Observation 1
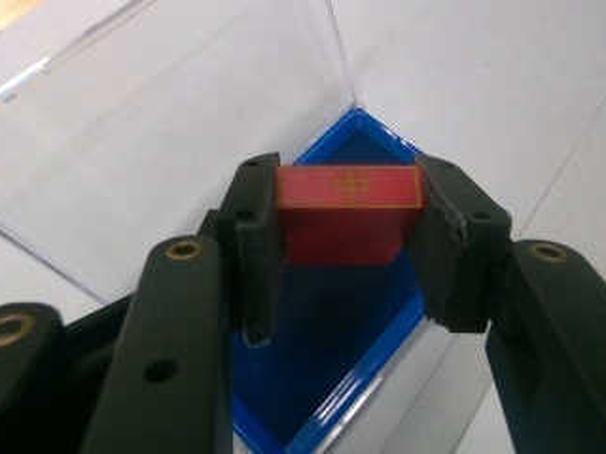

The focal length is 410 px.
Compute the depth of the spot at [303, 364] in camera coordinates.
14.8 cm

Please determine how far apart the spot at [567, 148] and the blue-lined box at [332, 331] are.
14.6 cm

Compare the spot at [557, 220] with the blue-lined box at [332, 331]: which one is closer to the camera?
The blue-lined box at [332, 331]

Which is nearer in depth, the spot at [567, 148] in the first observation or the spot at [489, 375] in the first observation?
The spot at [489, 375] in the first observation

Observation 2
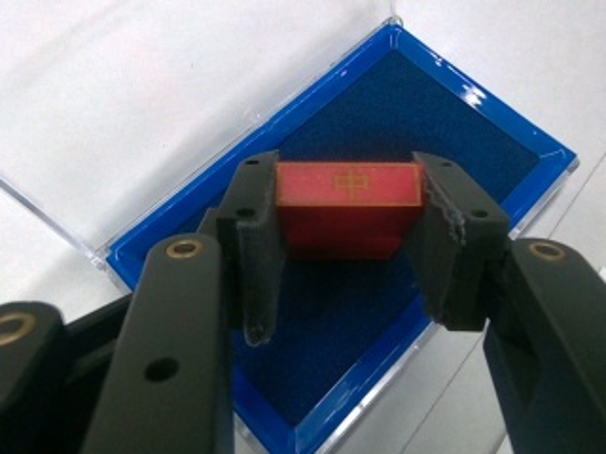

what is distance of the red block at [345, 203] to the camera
8.1 cm

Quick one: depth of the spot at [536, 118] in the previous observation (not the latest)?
20.1 cm

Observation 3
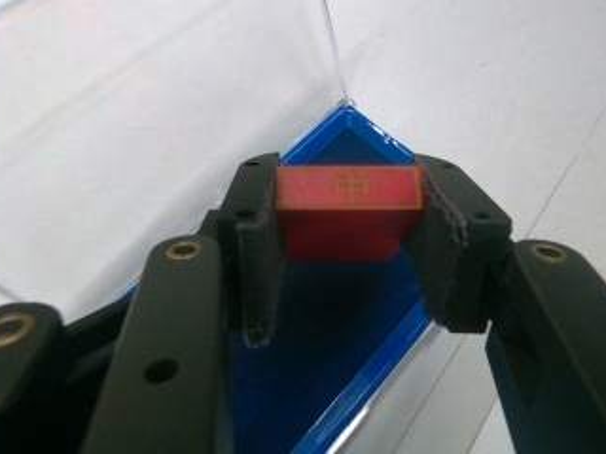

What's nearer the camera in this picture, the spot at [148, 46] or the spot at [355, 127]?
The spot at [355, 127]

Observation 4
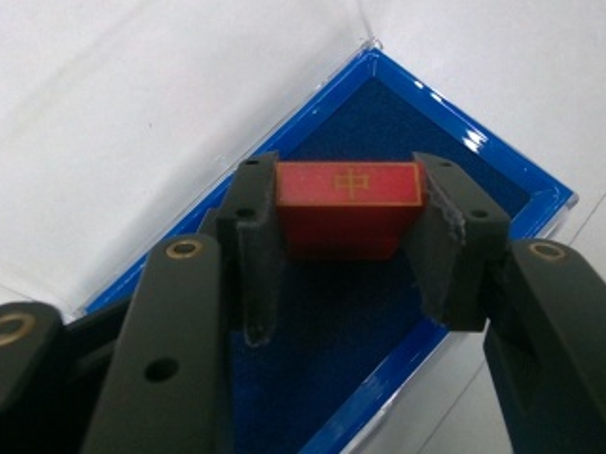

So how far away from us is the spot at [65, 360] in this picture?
6.1 cm

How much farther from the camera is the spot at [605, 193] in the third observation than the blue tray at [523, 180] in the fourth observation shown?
5.1 cm

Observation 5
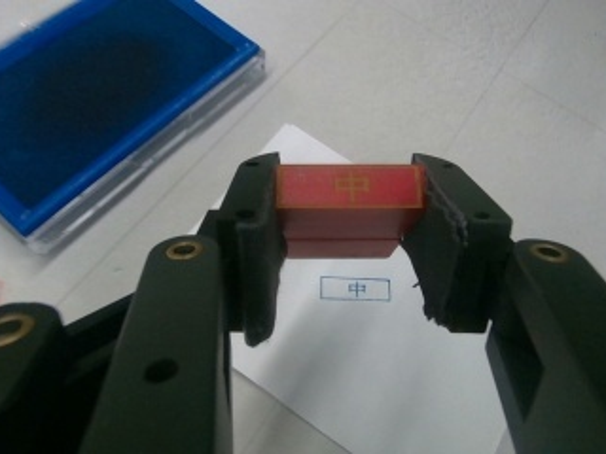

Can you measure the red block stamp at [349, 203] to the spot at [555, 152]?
18.2 cm

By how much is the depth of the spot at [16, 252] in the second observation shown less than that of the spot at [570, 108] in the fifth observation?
7.9 cm

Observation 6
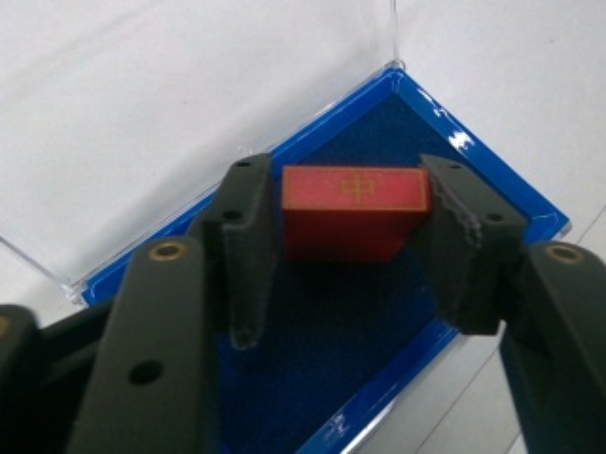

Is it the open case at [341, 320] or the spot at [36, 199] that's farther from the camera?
The spot at [36, 199]

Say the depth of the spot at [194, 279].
6.5 cm

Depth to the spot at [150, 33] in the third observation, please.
21.1 cm

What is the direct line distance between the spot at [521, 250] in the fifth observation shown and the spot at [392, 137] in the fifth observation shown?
14.5 cm

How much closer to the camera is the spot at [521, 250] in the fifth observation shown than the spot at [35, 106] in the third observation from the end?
10.8 cm

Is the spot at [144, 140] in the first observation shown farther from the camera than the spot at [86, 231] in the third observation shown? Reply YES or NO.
YES

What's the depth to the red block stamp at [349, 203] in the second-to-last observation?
8.0 cm

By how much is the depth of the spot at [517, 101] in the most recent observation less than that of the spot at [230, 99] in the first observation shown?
5.0 cm

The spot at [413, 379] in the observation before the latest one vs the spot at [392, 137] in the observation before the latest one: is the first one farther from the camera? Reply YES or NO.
NO

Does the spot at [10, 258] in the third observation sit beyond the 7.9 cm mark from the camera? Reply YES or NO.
YES

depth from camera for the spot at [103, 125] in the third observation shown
19.0 cm

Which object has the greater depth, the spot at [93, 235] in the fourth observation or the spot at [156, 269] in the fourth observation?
The spot at [93, 235] in the fourth observation

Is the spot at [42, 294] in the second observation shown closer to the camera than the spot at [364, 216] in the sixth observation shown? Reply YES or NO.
NO

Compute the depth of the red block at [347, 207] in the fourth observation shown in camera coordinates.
8.1 cm

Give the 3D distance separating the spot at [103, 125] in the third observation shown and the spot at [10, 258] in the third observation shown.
6.8 cm

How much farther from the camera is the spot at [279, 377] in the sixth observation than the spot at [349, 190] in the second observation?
3.4 cm

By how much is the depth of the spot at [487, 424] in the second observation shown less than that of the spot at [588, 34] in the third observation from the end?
3.2 cm

